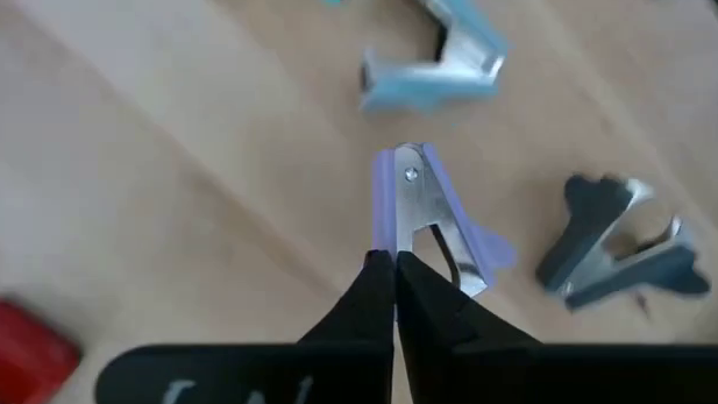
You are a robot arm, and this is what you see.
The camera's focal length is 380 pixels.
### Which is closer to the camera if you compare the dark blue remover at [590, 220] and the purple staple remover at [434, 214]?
purple staple remover

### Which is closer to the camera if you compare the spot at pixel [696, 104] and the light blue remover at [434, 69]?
light blue remover at [434, 69]

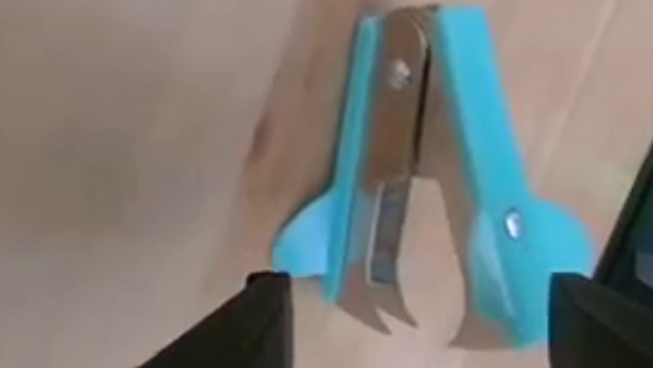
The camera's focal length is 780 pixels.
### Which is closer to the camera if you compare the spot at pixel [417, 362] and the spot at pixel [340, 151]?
spot at pixel [340, 151]

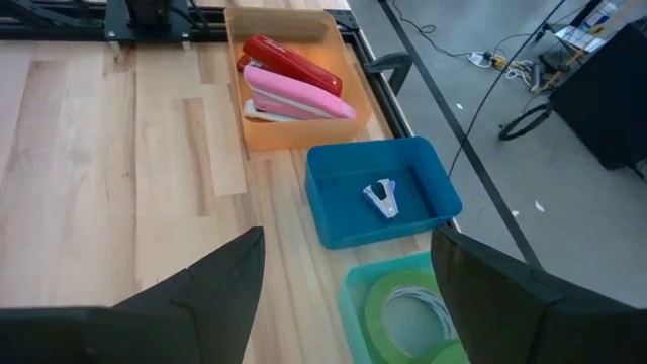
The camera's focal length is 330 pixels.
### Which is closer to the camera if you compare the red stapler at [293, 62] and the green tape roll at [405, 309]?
green tape roll

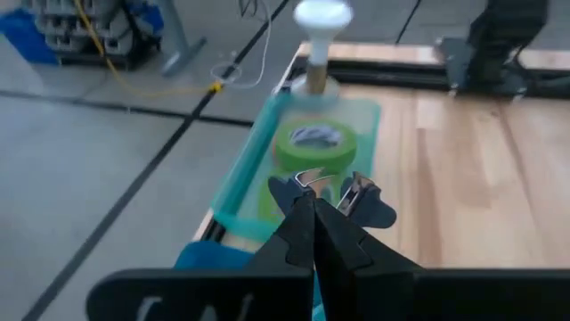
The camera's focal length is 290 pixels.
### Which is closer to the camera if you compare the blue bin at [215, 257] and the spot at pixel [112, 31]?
blue bin at [215, 257]

